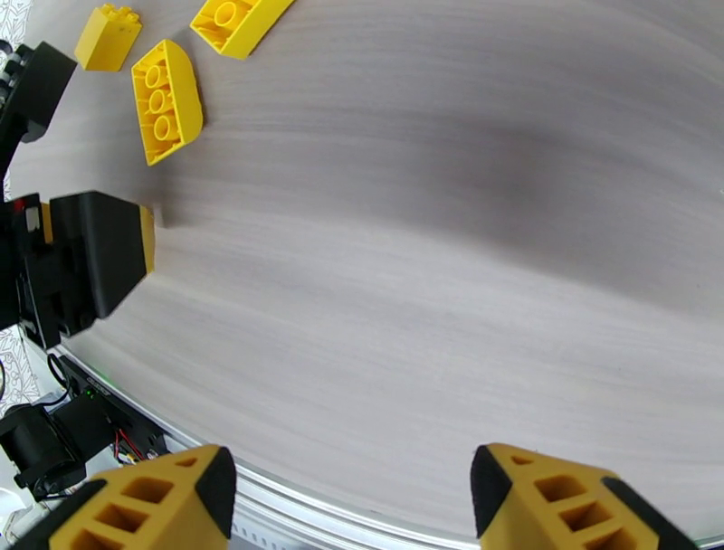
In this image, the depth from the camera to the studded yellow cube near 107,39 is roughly 15.9 cm.
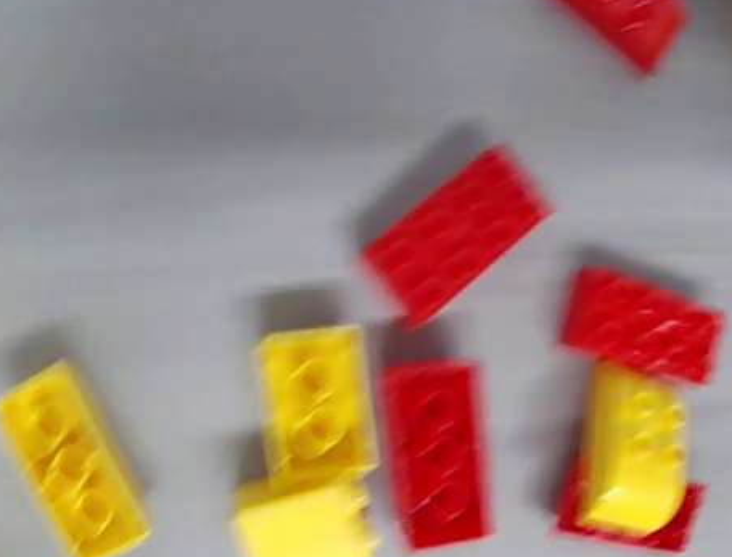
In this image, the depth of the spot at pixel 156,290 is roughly 23.0 cm.
